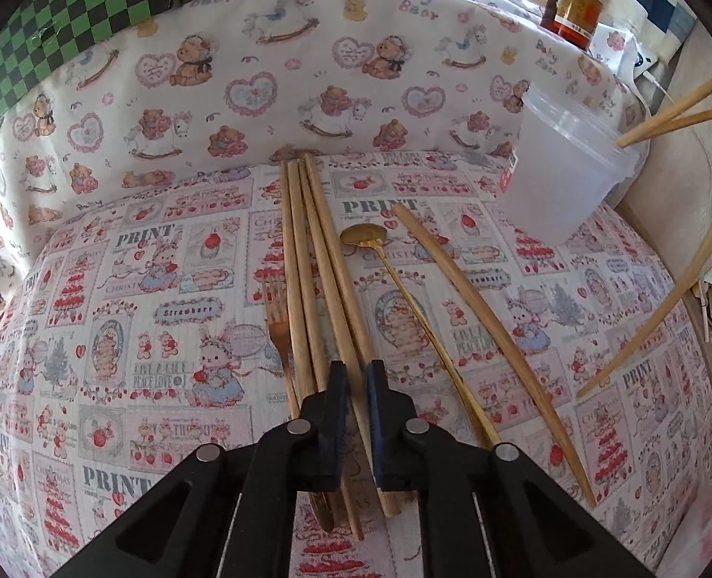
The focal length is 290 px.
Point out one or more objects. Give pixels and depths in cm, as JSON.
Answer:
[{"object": "strawberry-print cloth", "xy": [139, 309], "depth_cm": 14.1}]

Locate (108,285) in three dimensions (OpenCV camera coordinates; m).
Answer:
(-0.168, -0.003, 0.147)

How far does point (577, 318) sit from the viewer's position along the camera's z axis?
162 mm

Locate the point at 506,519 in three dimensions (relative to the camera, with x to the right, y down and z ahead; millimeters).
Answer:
(33, 51, 43)

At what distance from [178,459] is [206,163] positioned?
0.663 feet

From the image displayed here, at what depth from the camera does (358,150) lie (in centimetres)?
22.7

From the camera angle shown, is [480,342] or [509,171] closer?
[480,342]

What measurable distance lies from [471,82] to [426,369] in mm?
221

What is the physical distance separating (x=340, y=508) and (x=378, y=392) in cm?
6.3

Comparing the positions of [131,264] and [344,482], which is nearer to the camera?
[344,482]

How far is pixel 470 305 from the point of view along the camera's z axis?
6.29 inches

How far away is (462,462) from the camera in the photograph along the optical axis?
60 mm

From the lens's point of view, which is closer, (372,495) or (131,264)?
(372,495)

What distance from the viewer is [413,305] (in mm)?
156

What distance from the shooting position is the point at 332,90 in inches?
6.95

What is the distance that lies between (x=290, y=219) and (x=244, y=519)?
0.545 ft

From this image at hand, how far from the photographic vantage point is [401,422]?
79 millimetres

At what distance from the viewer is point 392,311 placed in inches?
6.09
